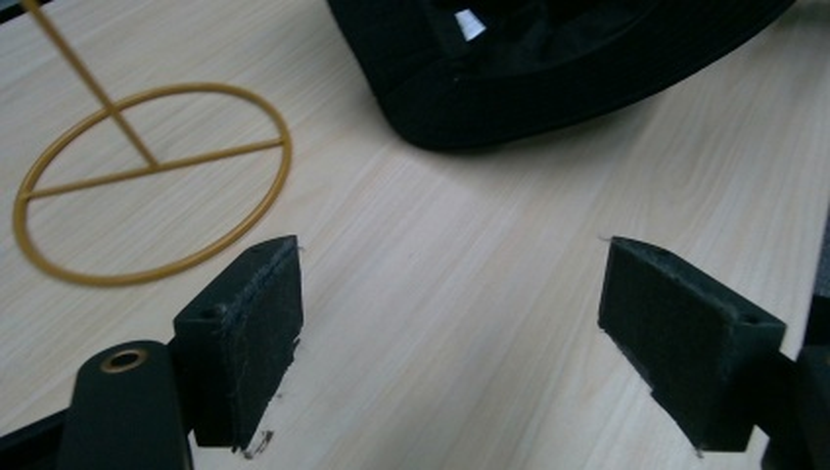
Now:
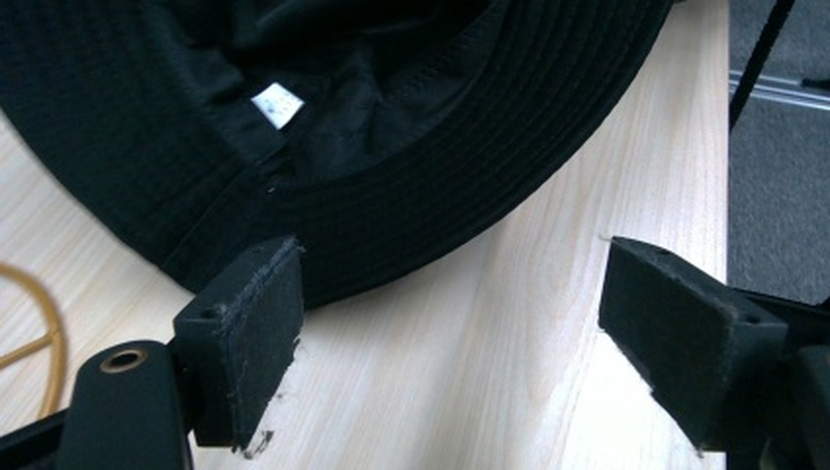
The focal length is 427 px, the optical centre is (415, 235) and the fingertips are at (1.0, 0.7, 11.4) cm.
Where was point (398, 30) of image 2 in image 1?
out of view
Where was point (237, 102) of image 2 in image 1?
[446, 11]
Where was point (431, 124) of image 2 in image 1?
[602, 43]
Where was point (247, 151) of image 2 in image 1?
[446, 46]
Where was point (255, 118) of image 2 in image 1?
[454, 27]
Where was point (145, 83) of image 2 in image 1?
out of view
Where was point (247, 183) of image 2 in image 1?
[442, 68]
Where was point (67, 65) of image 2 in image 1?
out of view
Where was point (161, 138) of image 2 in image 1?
[398, 15]
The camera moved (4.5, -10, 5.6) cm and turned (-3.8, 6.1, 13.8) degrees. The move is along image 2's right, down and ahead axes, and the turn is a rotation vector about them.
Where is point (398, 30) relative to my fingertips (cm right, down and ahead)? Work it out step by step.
Match in image 1: out of view, so can't triangulate
Estimated depth ≈ 26.5 cm
Right of the camera = (x - centre x) × depth / focal length = (398 - 415) × 26.5 / 427 = -1.1 cm
Down from the camera = (y - centre y) × depth / focal length = (30 - 235) × 26.5 / 427 = -12.7 cm
From the fingertips = (right, down, depth) - fingertips = (-1.1, -12.7, 26.5) - (1.0, 0.7, 11.4) = (-2.1, -13.4, 15.1) cm
Between the fingers? no
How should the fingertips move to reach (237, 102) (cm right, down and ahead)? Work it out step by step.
Match in image 1: (446, 11)
Lens distortion: small
Corrected for the turn = (446, 11) rotated by (3.8, -6.1, -13.8) degrees = (341, -23)
Parallax in y = -23 - 102 = -125 px
Pixels from centre = -23 - 235 = -258 px
Depth = (focal length × move down - pixels from centre × move ahead) / parallax = (427 × (-10) - (-258) × 5.6) / (-125) = (-4270 - (-1444.8)) / (-125) = -2825.2 / (-125) = 22.6 cm
Right of the camera = (x - centre x) × depth / focal length = (237 - 415) × 22.6 / 427 = -9.4 cm
Down from the camera = (y - centre y) × depth / focal length = (102 - 235) × 22.6 / 427 = -7.0 cm
From the fingertips = (right, down, depth) - fingertips = (-9.4, -7.0, 22.6) - (1.0, 0.7, 11.4) = (-10.4, -7.7, 11.2) cm
Between the fingers? no
